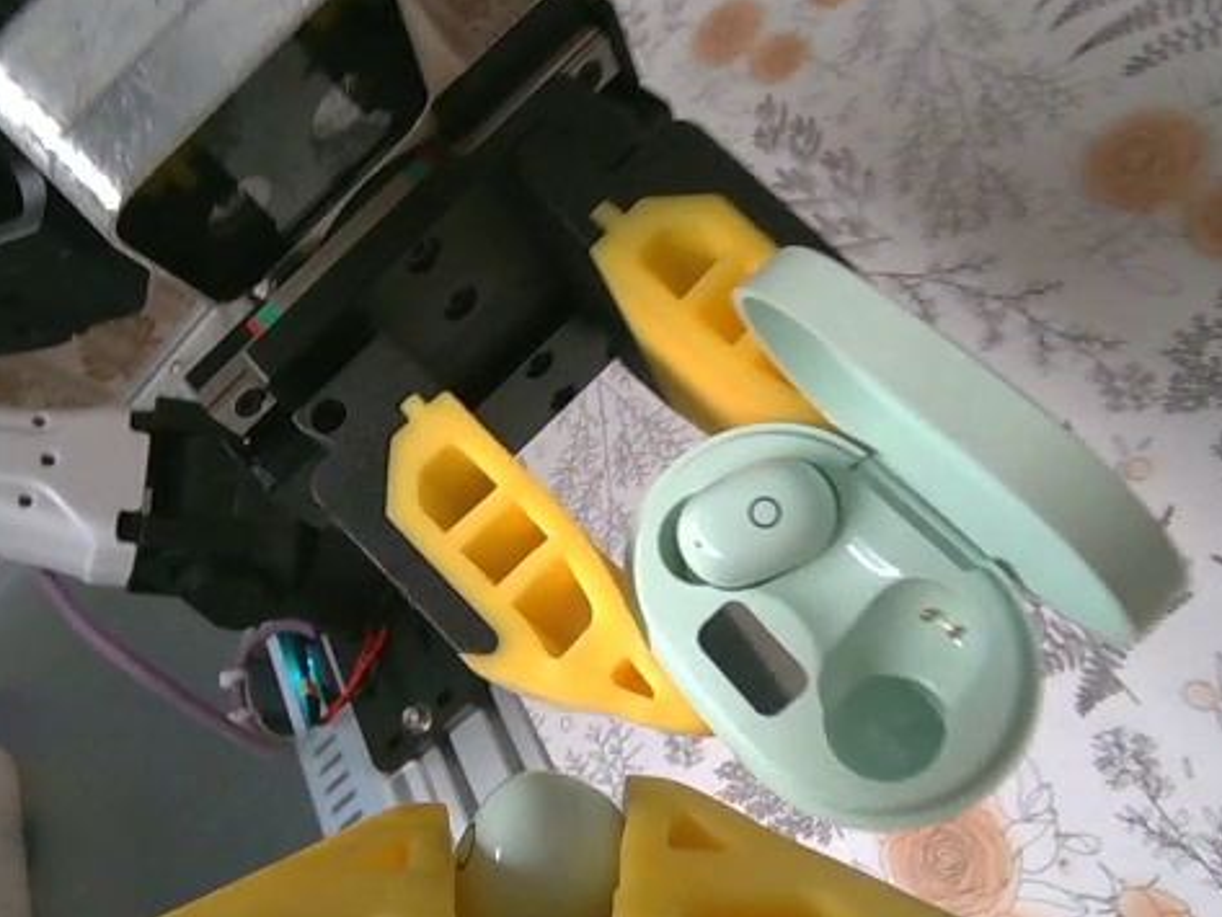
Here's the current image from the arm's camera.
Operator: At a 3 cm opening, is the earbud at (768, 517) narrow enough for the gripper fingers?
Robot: Yep
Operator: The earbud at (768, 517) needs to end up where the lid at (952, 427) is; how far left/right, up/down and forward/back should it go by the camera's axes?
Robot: 0.8 cm right; 1.0 cm up; 3.6 cm back
